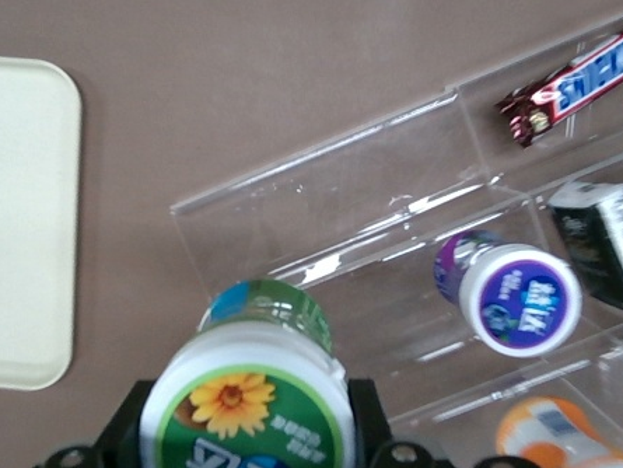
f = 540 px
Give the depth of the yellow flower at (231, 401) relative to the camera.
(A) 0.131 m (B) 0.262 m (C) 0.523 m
A

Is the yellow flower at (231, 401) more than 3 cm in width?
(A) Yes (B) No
B

